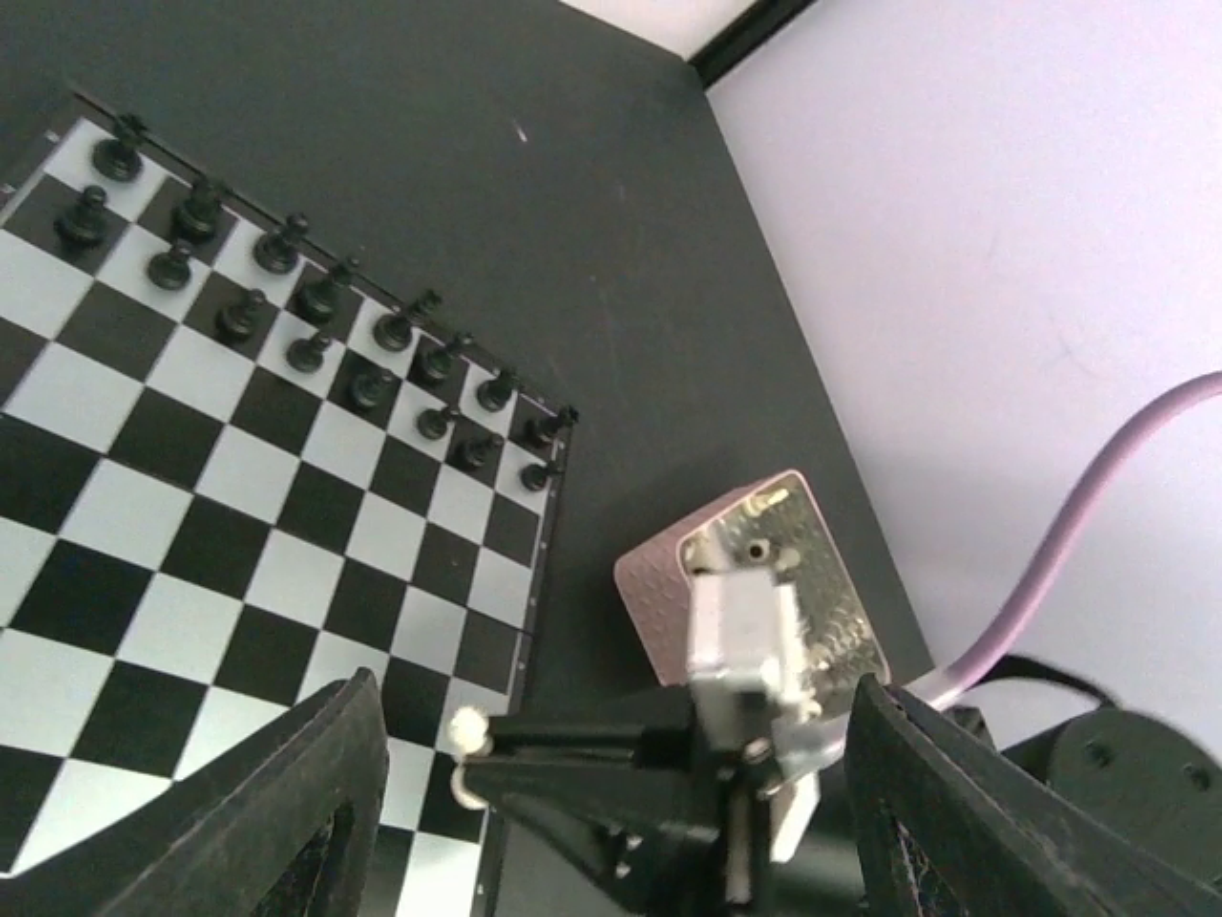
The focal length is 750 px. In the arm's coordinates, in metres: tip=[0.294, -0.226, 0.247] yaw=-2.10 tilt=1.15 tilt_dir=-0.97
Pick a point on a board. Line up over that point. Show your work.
Board: at (226, 535)
Where the gripper would land: (141, 814)
Error right in the picture ~ 0.001 m
Error up in the picture ~ 0.097 m
Picture right, in the arm's axes = (cos(yaw), sin(yaw)) = (cos(-2.10), sin(-2.10)) = (-0.505, -0.863)
Picture up, in the arm's axes = (-sin(yaw), cos(yaw)) = (0.863, -0.505)
Move = error right * picture right + error up * picture up = 0.001 * (-0.505, -0.863) + 0.097 * (0.863, -0.505) = (0.083, -0.050) m
Target = tip + move = (0.294, -0.226) + (0.083, -0.050) = (0.377, -0.276) m
Length of the move = sqrt(0.083**2 + (-0.050)**2) = 0.097 m
Lined up before moving (within 0.02 m)? 0.097 >= 0.02, so no
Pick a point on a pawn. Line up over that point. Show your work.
Pawn: at (83, 224)
Where the gripper would land: (141, 814)
Error right in the picture ~ -0.081 m
Error up in the picture ~ 0.195 m
Picture right, in the arm's axes = (cos(yaw), sin(yaw)) = (cos(-2.10), sin(-2.10)) = (-0.505, -0.863)
Picture up, in the arm's axes = (-sin(yaw), cos(yaw)) = (0.863, -0.505)
Move = error right * picture right + error up * picture up = -0.081 * (-0.505, -0.863) + 0.195 * (0.863, -0.505) = (0.209, -0.029) m
Target = tip + move = (0.294, -0.226) + (0.209, -0.029) = (0.503, -0.255) m
Length of the move = sqrt(0.209**2 + (-0.029)**2) = 0.211 m
Lined up before moving (within 0.02 m)? 0.211 >= 0.02, so no
